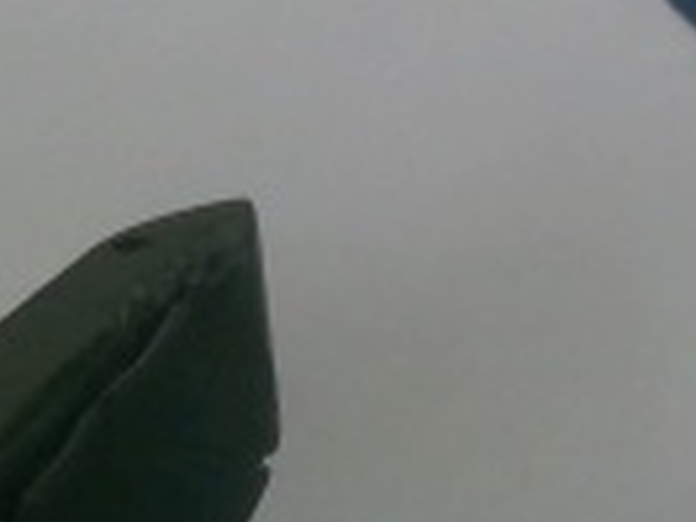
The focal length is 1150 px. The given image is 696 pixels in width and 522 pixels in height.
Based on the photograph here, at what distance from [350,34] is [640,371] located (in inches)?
4.08

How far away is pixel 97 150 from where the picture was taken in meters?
0.22

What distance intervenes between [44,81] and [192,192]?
1.82 inches

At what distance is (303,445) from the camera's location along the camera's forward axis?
173mm

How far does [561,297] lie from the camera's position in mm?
185

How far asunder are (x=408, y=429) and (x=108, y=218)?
0.228 feet

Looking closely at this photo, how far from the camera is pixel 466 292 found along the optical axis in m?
0.19

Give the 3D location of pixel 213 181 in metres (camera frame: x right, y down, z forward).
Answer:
(-0.022, -0.014, 0.214)

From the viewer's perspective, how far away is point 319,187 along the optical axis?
0.690ft

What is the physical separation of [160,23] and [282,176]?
0.187 feet

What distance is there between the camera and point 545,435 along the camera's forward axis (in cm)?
16.8

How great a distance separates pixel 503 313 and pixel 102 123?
3.49 inches

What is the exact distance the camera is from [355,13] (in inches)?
9.72

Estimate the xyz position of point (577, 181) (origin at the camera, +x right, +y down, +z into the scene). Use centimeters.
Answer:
(4.1, -1.4, 20.4)

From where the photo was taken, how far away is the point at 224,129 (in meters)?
0.22

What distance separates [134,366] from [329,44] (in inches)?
6.62

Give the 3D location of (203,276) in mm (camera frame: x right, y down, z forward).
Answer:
(-10, 1, 88)

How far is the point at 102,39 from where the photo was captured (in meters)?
0.25
